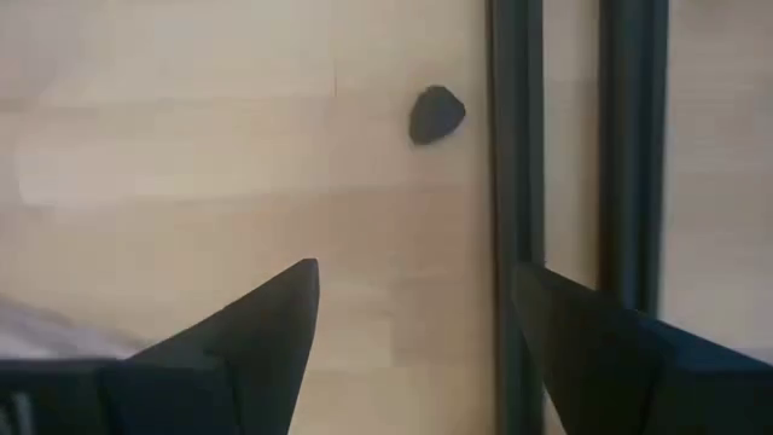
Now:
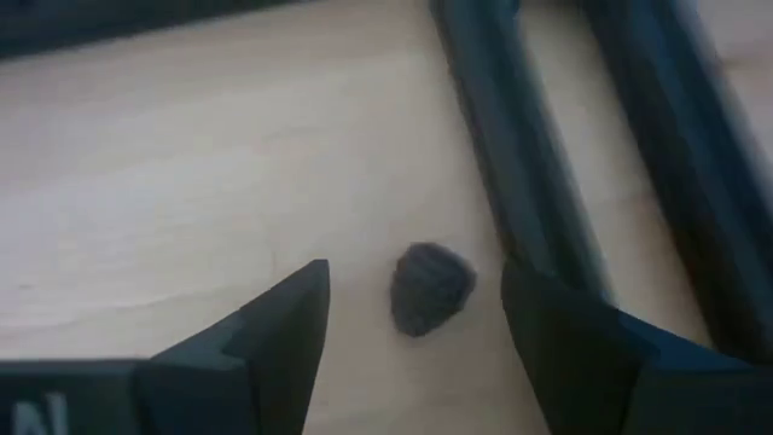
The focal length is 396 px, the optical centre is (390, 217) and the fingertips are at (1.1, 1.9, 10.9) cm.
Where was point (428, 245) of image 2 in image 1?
[439, 88]
